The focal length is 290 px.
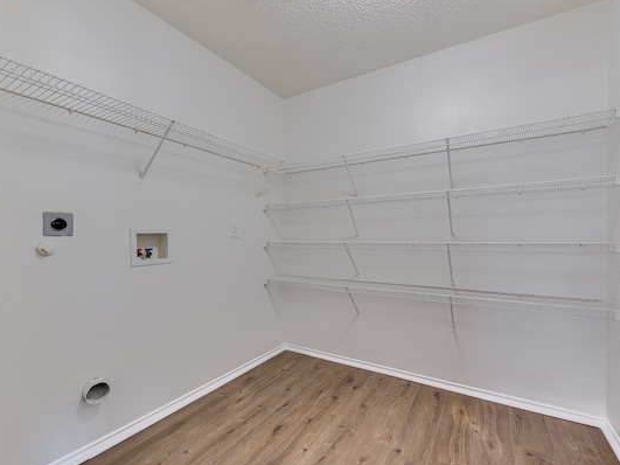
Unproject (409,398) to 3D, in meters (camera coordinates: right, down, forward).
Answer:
(0.68, 1.15, 1.99)

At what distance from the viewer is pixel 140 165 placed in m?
1.69

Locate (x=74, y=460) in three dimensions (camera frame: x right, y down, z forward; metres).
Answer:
(-1.16, 1.12, 1.36)

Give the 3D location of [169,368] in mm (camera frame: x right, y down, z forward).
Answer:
(-916, 884, 1821)

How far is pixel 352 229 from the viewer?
2.47 m

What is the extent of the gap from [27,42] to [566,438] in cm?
336

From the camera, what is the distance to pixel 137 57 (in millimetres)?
1678

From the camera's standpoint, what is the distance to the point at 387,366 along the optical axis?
2.35 meters

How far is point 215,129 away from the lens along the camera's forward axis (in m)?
2.15

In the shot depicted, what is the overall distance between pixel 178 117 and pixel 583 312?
105 inches

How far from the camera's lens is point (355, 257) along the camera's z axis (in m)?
2.46

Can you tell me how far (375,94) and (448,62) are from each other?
55 centimetres

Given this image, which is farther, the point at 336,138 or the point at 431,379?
the point at 336,138

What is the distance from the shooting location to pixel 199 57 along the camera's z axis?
2038mm

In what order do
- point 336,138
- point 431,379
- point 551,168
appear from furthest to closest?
1. point 336,138
2. point 431,379
3. point 551,168

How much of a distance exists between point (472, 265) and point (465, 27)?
5.21ft

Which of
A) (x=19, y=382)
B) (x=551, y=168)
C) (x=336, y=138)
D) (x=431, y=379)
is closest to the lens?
(x=19, y=382)

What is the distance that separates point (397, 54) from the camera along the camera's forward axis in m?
2.19

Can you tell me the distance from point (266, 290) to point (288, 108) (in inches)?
71.1

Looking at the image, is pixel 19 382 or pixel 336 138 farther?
pixel 336 138

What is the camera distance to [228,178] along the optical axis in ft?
7.43

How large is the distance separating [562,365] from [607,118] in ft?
4.72

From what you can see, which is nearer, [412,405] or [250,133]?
[412,405]
